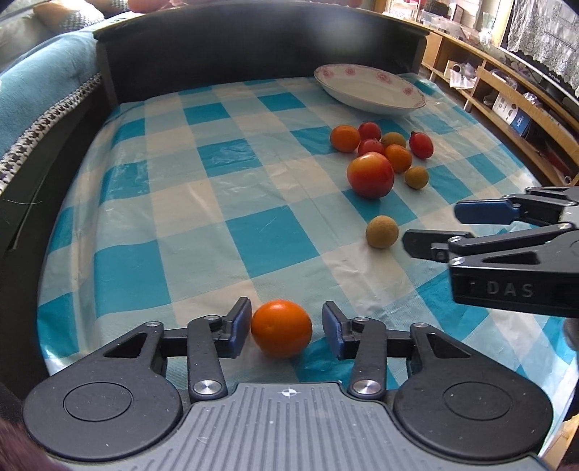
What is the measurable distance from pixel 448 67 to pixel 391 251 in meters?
1.504

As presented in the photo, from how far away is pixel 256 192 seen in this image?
0.224 meters

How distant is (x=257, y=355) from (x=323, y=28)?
474mm

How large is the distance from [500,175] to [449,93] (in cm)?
141.2

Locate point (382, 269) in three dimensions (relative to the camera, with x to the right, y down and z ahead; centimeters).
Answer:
(6.9, 1.7, 19.0)

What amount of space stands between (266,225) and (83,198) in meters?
0.206

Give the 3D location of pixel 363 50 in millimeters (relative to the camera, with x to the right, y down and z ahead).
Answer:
(138, -359, 389)

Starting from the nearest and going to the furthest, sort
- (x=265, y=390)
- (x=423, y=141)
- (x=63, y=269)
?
(x=265, y=390), (x=63, y=269), (x=423, y=141)

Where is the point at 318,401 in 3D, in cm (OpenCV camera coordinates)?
(0.7, 3.7, 5.6)

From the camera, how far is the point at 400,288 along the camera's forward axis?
7.14 inches

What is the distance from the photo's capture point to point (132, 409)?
1.85 inches

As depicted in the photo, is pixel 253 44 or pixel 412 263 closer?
pixel 412 263

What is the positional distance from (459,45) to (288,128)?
1.460 metres

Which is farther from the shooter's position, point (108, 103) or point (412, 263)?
point (108, 103)

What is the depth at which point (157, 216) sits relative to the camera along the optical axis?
0.639ft

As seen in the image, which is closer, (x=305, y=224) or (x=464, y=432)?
(x=464, y=432)

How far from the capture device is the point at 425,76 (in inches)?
54.46

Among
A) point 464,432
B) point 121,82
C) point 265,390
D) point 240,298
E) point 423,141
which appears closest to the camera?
point 464,432

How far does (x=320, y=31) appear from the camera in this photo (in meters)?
0.345

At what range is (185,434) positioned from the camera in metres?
0.043

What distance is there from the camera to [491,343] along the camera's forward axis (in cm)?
15.6

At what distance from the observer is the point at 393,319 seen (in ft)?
0.548

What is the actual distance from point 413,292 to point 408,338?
100 mm
